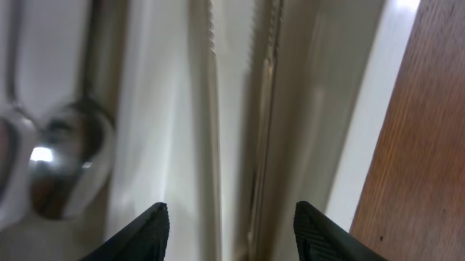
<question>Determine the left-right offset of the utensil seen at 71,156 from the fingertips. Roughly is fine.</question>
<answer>left by 90 mm</answer>
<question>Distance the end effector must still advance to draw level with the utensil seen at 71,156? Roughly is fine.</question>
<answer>approximately 40 mm</answer>
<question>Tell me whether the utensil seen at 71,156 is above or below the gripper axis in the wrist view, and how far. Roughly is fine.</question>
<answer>up by 2 mm</answer>
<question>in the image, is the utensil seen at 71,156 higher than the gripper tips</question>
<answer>yes</answer>
